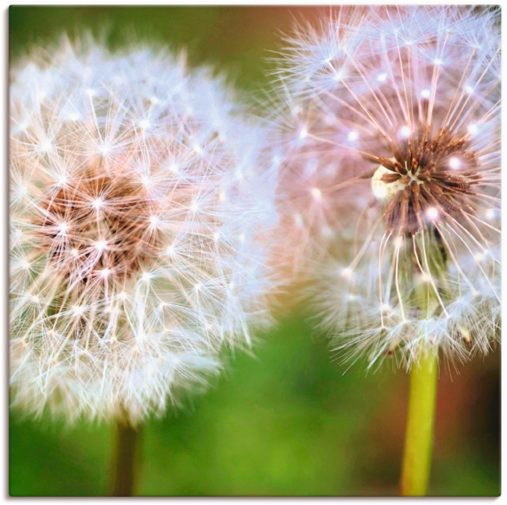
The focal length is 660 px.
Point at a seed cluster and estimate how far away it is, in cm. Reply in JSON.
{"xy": [98, 226], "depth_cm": 7.4}
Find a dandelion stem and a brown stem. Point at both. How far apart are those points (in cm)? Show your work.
Dandelion stem: at (419, 428), depth ≈ 8.1 cm
Brown stem: at (125, 460), depth ≈ 8.6 cm
Offset in the image plane ≈ 3.8 cm
Depth offset = 8.6 - 8.1 = 0.5 cm
Distance = sqrt(offset in the image plane^2 + depth offset^2) = sqrt(3.8^2 + 0.5^2) = 3.8 cm
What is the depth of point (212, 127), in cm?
8.0
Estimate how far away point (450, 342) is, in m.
0.08
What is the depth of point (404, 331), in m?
0.08
